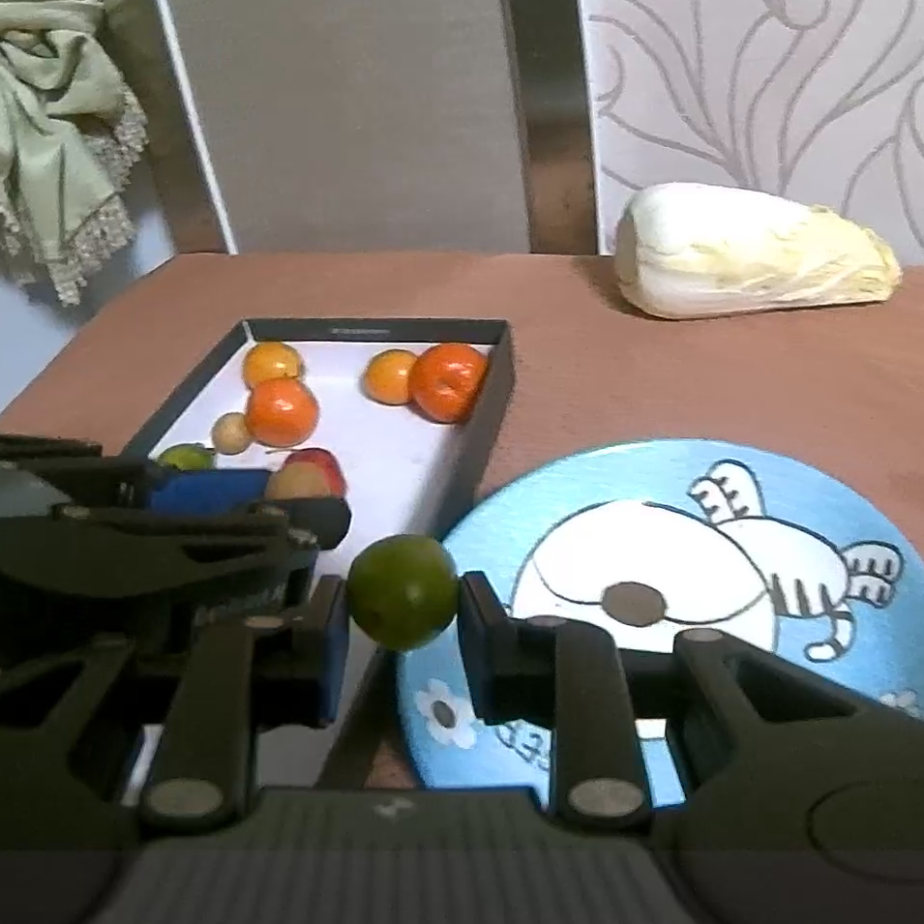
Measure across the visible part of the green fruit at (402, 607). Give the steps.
Physical size ≈ 2.4 cm
Endpoints: (402, 535), (402, 651)
Size in pixels = 651 - 535 = 116 px
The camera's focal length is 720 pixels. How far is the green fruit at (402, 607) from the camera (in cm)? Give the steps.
Depth = focal length * physical size / size in pixels = 720 * 2.4 / 116 = 14.9 cm
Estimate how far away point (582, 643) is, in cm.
9.1
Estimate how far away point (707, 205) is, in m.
0.39
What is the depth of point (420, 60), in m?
0.51
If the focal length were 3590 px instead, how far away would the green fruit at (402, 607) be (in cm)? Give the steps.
Depth = focal length * physical size / size in pixels = 3590 * 2.4 / 116 = 74.3 cm
